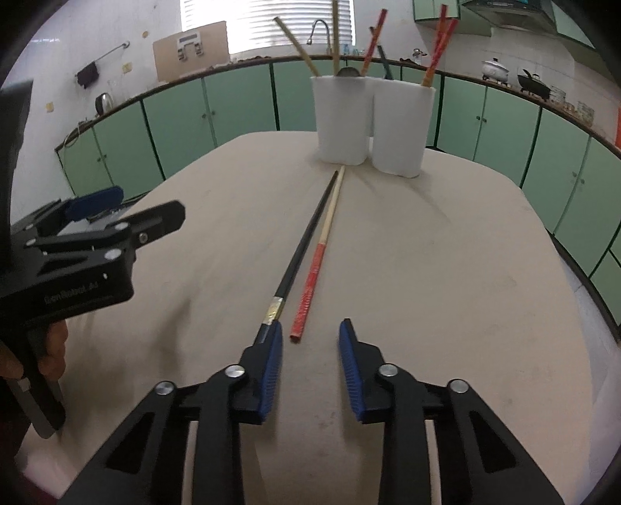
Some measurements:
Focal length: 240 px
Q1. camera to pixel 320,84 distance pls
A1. 8.8 inches

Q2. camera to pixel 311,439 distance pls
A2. 3.5 inches

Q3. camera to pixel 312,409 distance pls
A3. 4.0 inches

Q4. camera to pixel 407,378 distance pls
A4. 2.8 inches

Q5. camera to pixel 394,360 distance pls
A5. 4.6 inches

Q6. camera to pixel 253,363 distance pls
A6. 3.4 inches

